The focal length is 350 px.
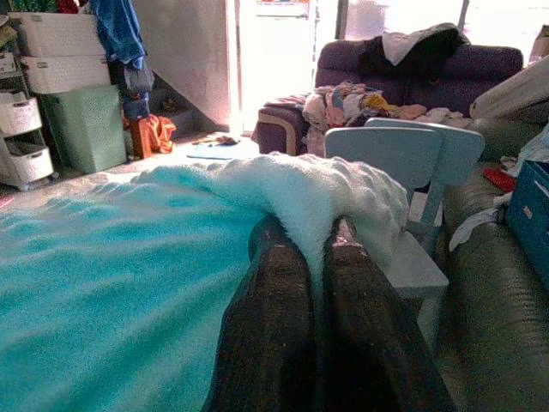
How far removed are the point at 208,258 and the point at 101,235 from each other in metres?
0.04

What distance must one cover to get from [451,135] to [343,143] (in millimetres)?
346

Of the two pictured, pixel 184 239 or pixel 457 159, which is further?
pixel 457 159

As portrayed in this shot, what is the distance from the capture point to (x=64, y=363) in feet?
0.27

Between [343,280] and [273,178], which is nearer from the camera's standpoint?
[343,280]

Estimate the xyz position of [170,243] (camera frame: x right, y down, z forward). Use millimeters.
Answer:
(-31, 12, 105)

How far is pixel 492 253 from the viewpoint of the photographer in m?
0.91

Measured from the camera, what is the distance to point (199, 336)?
9.1 centimetres

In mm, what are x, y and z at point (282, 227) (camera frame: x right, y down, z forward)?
(2, 6, 90)

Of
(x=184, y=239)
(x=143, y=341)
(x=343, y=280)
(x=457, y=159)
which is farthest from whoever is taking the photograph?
(x=457, y=159)

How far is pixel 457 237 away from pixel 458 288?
173mm

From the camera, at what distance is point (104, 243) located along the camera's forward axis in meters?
0.11

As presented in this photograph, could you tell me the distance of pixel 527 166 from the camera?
0.91 m

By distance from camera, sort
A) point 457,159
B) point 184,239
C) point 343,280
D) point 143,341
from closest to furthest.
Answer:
point 343,280 → point 143,341 → point 184,239 → point 457,159

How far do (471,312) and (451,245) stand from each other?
10.53 inches

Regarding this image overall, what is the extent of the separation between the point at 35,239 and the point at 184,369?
0.07 m

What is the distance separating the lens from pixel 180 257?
0.337 ft

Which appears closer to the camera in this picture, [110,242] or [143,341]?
[143,341]

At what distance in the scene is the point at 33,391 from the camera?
8.1 centimetres

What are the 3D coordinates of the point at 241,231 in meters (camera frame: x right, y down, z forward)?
(-0.010, 0.009, 0.107)

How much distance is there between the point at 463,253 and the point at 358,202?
3.529 feet

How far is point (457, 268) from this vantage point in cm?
104.4

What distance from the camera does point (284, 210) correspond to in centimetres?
9.1
